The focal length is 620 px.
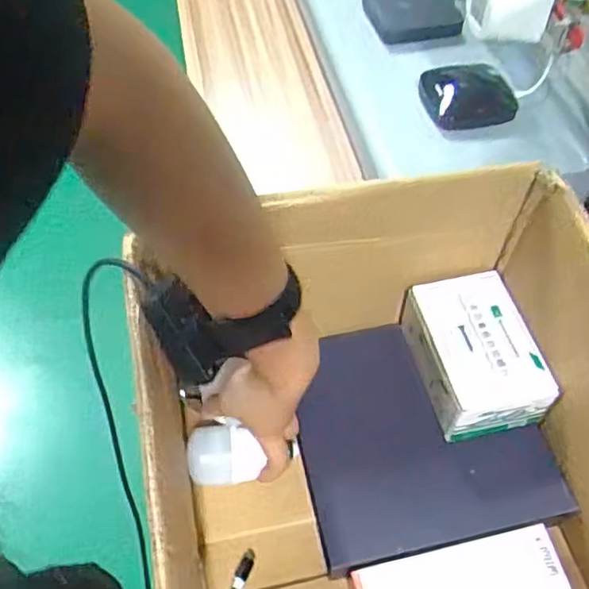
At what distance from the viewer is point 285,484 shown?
1.778 ft

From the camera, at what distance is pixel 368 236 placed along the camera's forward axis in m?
0.50

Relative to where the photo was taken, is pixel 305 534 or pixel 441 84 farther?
pixel 441 84

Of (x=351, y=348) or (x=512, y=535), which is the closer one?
(x=512, y=535)

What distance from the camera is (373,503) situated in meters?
0.50

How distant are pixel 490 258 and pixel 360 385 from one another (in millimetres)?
161

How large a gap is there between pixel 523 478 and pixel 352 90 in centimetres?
106.7

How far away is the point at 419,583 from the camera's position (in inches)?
18.40

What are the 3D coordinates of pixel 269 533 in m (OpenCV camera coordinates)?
(-0.022, 0.207, 0.539)

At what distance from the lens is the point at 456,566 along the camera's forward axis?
47.4 cm

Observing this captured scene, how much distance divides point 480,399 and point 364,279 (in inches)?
5.48

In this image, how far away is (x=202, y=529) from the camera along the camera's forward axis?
1.746 ft

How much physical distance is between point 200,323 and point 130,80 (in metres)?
0.15

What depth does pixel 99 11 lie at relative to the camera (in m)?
0.26

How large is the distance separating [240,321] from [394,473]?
228 mm

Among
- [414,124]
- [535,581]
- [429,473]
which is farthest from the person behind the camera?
[414,124]

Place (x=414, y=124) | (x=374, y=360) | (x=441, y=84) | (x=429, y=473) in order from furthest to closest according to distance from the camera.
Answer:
(x=414, y=124)
(x=441, y=84)
(x=374, y=360)
(x=429, y=473)

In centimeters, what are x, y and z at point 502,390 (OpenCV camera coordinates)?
(16.5, 7.6, 49.1)

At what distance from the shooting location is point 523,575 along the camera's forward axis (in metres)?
0.47

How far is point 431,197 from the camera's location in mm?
468

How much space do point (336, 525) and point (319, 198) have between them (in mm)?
258

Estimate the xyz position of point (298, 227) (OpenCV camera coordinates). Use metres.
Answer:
(0.003, -0.051, 0.472)

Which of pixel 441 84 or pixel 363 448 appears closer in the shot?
pixel 363 448
